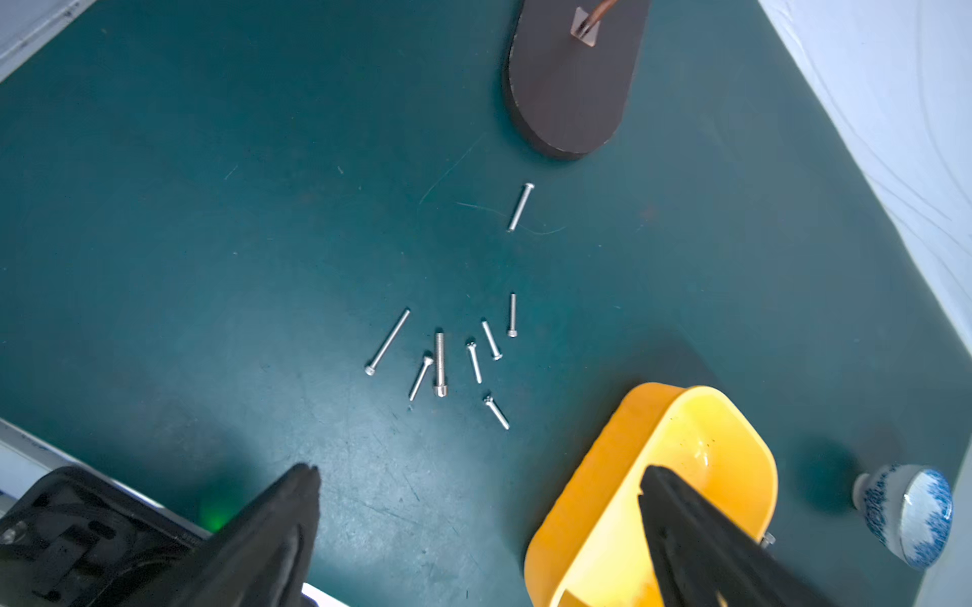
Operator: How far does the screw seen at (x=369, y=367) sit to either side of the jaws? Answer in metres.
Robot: left by 0.087
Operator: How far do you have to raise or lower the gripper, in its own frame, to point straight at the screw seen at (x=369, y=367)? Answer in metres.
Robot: down by 0.078
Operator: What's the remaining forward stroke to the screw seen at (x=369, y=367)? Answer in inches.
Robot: 5.9
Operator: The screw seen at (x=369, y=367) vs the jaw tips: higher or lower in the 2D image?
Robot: higher
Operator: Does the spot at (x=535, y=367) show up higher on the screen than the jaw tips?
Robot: yes
